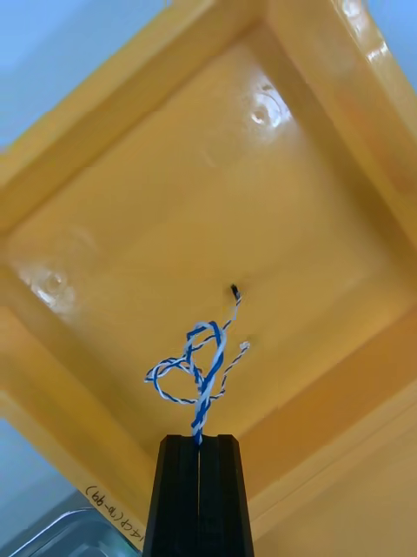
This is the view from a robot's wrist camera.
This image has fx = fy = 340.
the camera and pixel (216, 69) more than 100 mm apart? yes
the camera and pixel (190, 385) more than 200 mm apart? yes
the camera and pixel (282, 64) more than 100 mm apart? yes
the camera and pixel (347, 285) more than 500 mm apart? no
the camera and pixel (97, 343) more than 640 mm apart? no
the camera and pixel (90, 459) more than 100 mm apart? yes
